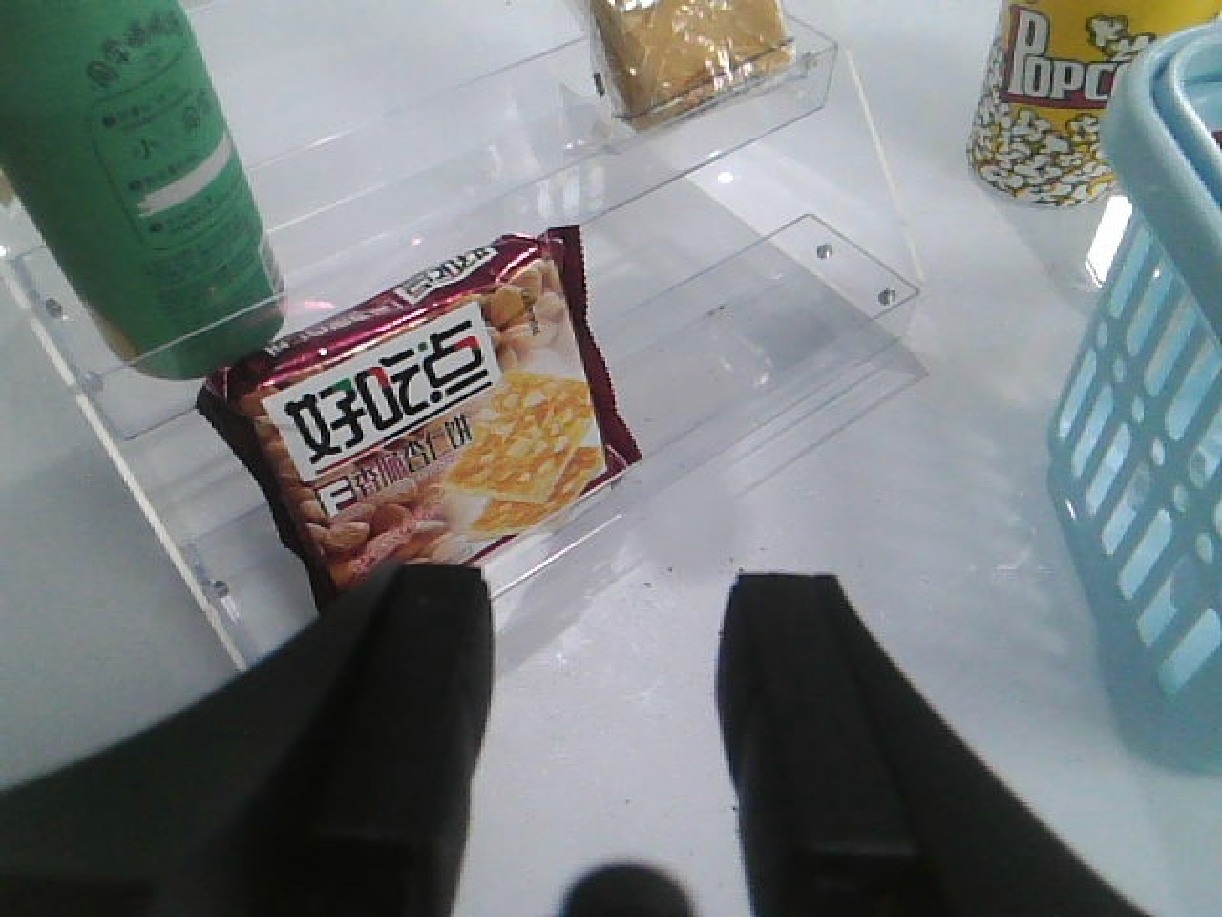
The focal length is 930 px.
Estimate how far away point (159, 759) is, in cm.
7.4
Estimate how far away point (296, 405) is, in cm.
30.8
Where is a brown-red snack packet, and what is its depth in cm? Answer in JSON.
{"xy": [422, 425], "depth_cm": 33.6}
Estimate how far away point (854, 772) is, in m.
0.079
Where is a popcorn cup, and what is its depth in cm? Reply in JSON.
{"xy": [1058, 56], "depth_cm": 48.5}
